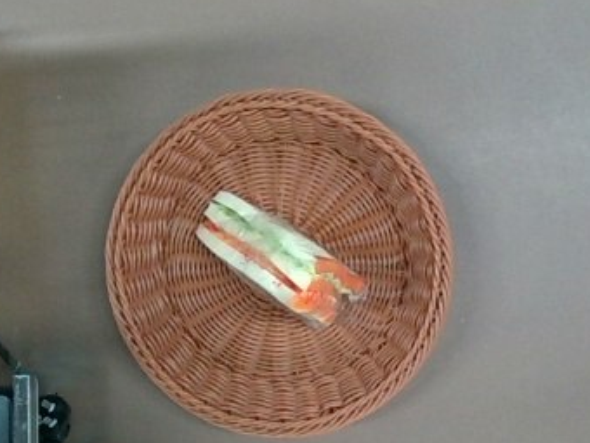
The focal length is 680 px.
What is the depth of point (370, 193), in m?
0.598
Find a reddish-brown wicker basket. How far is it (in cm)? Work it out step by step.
Position in the image: (313, 160)
Opposite edges: (108, 263), (452, 263)
Apparent span = 452 - 108 = 344 px
Real span ≈ 29.1 cm
Depth = focal length × real span / apparent span = 680 × 29.1 / 344 = 57.5 cm
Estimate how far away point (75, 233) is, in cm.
62.3
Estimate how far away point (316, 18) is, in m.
0.592
